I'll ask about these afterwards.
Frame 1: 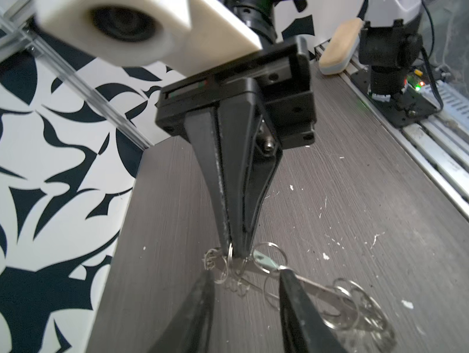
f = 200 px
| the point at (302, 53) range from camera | 9.8 centimetres |
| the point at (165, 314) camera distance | 38.9 centimetres |
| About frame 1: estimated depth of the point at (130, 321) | 41.9 centimetres |
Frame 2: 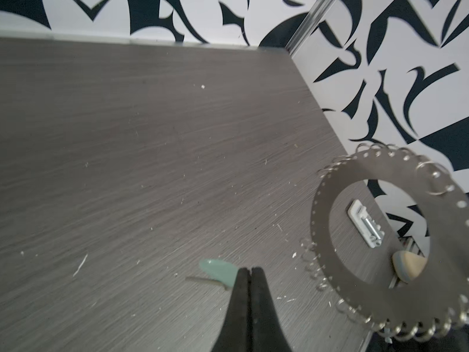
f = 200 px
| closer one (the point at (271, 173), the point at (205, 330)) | the point at (205, 330) |
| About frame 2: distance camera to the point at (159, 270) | 28.7 centimetres |
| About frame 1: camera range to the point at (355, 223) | 31.6 centimetres |
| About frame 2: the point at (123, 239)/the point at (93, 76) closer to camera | the point at (123, 239) |
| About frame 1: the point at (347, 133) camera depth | 40.9 centimetres |
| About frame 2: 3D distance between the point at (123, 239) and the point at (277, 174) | 31.1 centimetres |
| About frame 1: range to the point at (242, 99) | 10.2 centimetres |
